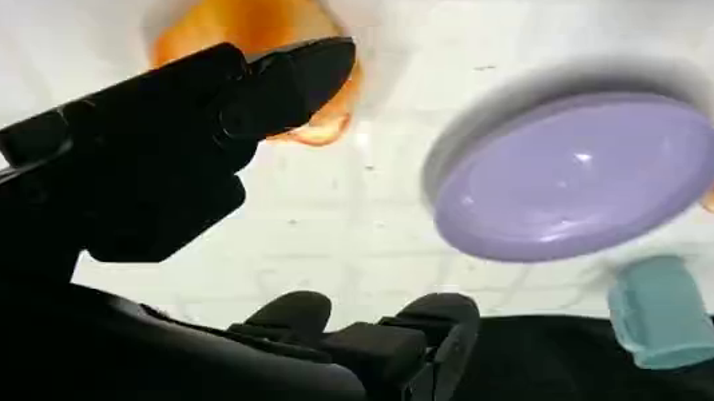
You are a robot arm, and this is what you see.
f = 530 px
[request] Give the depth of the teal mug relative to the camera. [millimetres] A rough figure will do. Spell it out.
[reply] five hundred two millimetres
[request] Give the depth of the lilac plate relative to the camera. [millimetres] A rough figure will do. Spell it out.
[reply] three hundred seventy-two millimetres
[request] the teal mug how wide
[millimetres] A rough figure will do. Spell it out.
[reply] eighty-seven millimetres
